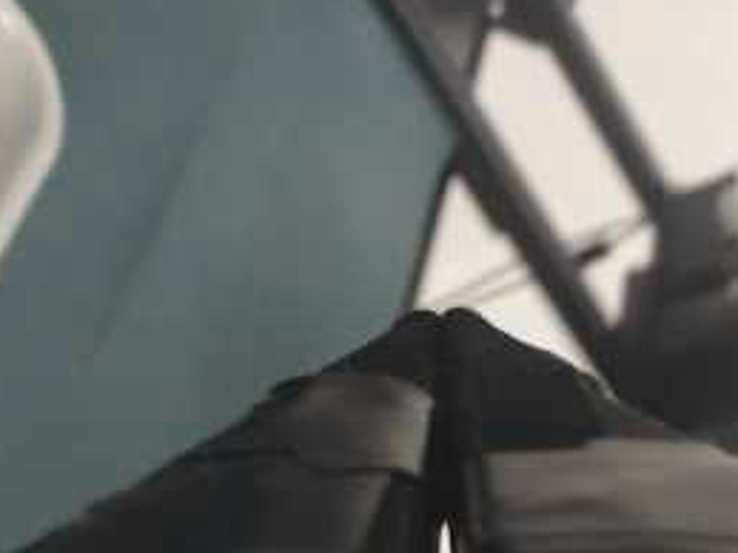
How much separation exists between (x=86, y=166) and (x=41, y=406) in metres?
0.086

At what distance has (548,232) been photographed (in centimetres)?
83.6

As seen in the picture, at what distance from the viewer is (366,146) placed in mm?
730

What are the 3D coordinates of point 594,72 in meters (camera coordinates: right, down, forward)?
(0.119, -0.107, 0.951)

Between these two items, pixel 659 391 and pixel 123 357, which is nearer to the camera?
pixel 123 357

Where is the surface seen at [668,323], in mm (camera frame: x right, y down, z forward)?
(147, 23, 887)

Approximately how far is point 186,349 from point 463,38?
12.55 inches

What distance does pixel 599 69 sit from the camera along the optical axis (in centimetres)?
95.2

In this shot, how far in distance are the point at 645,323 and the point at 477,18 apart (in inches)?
6.71

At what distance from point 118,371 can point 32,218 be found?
53 mm

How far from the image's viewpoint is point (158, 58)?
613 millimetres

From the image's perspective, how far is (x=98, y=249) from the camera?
0.555 meters

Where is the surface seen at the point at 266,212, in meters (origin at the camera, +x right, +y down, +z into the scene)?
(-0.037, -0.023, 0.650)

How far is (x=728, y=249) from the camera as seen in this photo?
92.9cm

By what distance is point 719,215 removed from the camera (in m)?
0.950

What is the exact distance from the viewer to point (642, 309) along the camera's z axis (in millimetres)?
896

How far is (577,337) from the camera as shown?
2.842 ft

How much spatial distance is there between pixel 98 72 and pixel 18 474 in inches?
5.71

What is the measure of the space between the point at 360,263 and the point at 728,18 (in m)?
0.819
